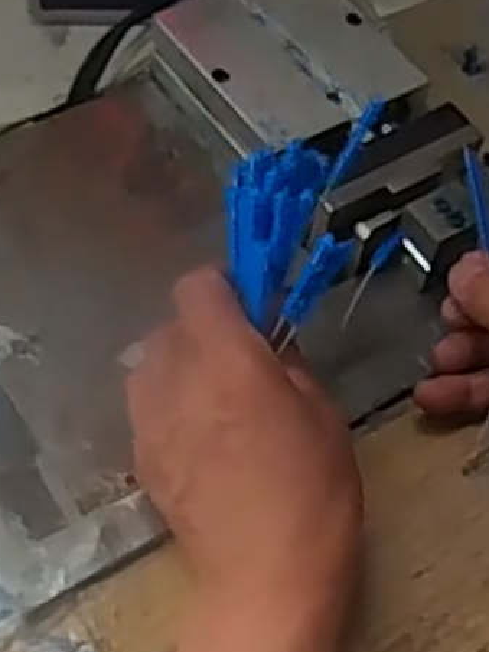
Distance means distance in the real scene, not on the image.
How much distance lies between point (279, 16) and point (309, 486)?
0.277 metres

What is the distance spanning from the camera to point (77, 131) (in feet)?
1.825

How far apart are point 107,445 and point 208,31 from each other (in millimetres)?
222

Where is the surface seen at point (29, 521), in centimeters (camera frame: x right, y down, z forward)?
(-8.7, 7.9, 42.3)

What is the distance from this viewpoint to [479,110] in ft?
1.971

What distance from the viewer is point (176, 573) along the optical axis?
0.421 meters

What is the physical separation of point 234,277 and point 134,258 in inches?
4.37

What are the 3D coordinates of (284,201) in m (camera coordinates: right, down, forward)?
(0.014, -0.045, 0.385)

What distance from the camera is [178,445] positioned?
382mm

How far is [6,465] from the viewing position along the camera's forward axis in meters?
0.437

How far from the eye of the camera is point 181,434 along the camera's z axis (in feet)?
1.249

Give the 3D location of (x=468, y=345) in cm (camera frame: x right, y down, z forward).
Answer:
(9.8, 0.9, 46.6)

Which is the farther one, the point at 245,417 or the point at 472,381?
the point at 472,381

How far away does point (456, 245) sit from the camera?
1.592 ft

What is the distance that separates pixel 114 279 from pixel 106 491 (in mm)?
110

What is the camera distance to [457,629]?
16.62 inches

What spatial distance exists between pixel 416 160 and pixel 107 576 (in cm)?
24.1

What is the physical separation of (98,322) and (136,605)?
13.4 cm

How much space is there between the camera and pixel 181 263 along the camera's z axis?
1.645 feet
